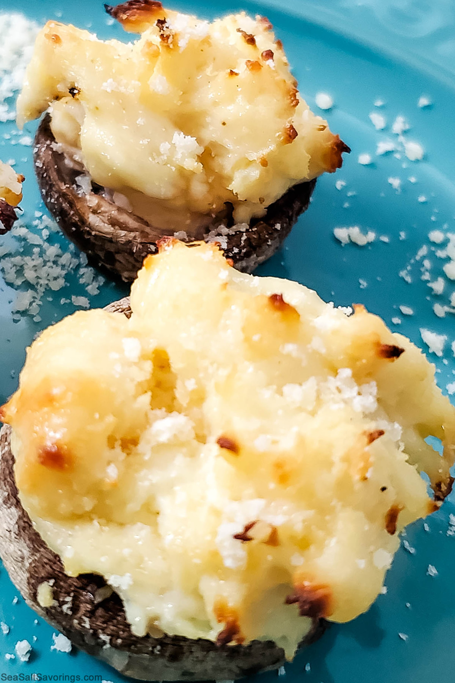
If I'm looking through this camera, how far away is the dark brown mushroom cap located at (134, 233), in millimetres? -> 173 mm
